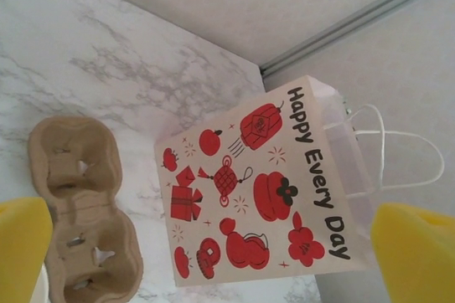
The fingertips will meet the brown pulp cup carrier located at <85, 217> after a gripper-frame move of 5.3 inches left, 7.6 inches down and 7.0 inches forward.
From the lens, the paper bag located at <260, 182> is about 15.4 inches away.
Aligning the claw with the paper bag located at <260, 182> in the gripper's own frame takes 2.2 inches right and 7.5 inches down.
